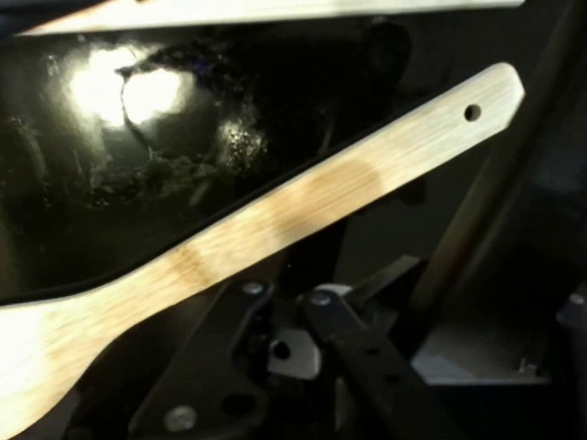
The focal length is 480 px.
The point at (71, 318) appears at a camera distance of 0.203 meters.
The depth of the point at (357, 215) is 0.207 meters.
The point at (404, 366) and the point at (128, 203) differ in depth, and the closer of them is the point at (404, 366).
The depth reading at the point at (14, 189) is 0.193 meters.
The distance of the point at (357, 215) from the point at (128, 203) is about 0.093 meters.
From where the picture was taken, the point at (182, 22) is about 0.173 meters away.
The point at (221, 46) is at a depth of 0.183 meters.
